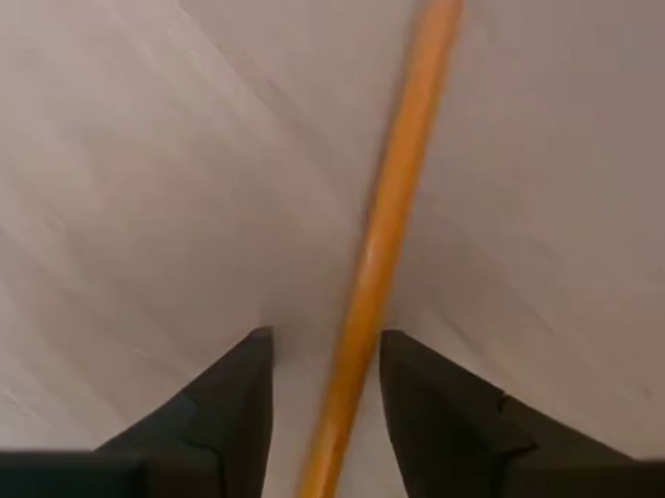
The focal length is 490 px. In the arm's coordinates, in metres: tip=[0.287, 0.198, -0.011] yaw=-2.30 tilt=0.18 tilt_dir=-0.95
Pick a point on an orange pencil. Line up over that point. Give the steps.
Orange pencil: pixel (381, 260)
Spot straight below the gripper: (328, 350)
Error right in the picture ~ 0.011 m
Error up in the picture ~ 0.021 m
Picture right, in the arm's axes = (cos(yaw), sin(yaw)) = (cos(-2.30), sin(-2.30)) = (-0.666, -0.746)
Picture up, in the arm's axes = (-sin(yaw), cos(yaw)) = (0.746, -0.666)
Move = error right * picture right + error up * picture up = 0.011 * (-0.666, -0.746) + 0.021 * (0.746, -0.666) = (0.008, -0.022) m
Goal = tip + move = (0.287, 0.198) + (0.008, -0.022) = (0.295, 0.176) m
Distance to move = sqrt(0.008**2 + (-0.022)**2) = 0.023 m
Lined up before the move (within 0.02 m)? 0.023 >= 0.02, so no
